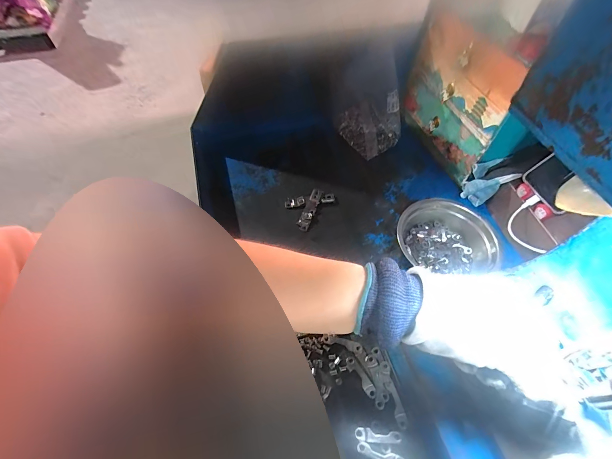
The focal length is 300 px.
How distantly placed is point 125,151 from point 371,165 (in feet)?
4.42

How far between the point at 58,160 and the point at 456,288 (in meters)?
1.84

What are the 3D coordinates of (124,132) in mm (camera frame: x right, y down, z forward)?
(-894, -479, 1472)

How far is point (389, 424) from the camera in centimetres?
30.1

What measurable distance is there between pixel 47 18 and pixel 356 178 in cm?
216.8

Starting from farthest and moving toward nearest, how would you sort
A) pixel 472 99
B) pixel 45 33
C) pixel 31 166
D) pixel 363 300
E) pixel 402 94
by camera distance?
pixel 45 33
pixel 31 166
pixel 402 94
pixel 472 99
pixel 363 300

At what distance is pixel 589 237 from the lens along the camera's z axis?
299 millimetres

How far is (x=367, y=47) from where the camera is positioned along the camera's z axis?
45.8 cm

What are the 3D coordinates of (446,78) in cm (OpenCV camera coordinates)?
(24.4, -26.2, 52.0)

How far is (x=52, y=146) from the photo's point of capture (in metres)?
1.48

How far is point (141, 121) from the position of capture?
1.48 metres

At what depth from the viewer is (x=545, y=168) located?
0.42 m

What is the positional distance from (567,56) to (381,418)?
32.4 centimetres

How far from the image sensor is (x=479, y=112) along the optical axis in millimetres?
470

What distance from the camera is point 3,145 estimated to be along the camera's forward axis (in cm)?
140.0

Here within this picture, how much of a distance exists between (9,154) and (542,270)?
6.557 ft

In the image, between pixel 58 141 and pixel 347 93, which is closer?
pixel 347 93

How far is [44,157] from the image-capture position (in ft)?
4.73

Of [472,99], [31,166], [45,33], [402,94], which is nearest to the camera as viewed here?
[472,99]

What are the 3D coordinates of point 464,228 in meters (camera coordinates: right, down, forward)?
(0.255, -0.002, 0.483)

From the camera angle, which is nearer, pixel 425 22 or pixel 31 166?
pixel 425 22

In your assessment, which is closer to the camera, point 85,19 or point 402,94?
point 402,94

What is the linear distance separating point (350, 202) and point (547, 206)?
28.0 cm
